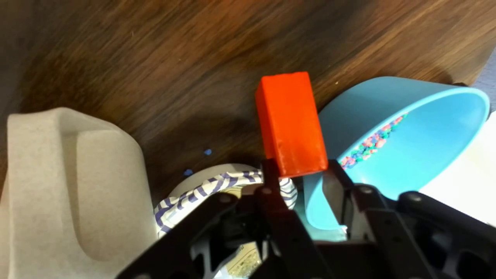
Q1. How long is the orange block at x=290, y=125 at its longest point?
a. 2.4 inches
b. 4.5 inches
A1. a.

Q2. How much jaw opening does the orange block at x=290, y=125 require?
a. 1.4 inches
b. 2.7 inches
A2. a.

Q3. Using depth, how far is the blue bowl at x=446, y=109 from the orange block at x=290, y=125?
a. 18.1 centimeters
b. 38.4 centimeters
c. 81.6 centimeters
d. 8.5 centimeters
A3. a.

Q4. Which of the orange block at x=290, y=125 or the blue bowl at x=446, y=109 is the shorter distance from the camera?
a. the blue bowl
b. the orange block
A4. b.

